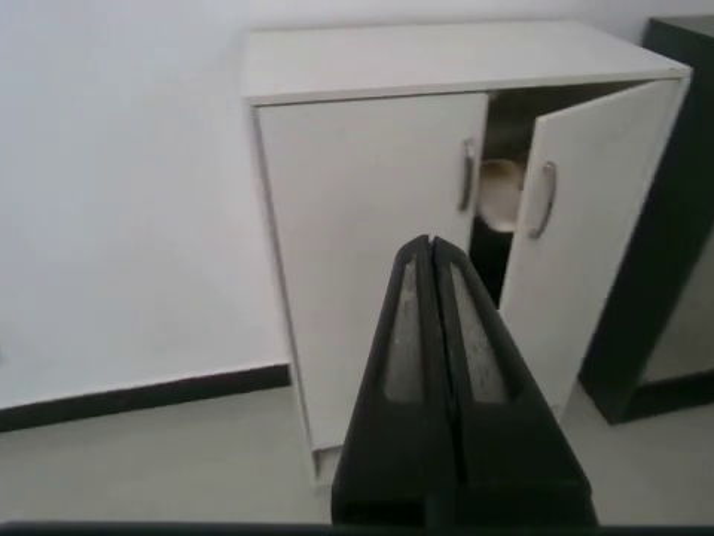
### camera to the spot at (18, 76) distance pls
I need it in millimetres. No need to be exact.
778

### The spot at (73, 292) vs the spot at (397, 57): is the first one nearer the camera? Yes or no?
no

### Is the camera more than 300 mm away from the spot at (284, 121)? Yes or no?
yes

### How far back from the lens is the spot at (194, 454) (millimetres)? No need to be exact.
1147

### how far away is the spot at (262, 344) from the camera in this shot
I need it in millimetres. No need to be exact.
1194

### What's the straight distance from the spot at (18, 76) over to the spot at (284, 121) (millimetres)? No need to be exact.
514

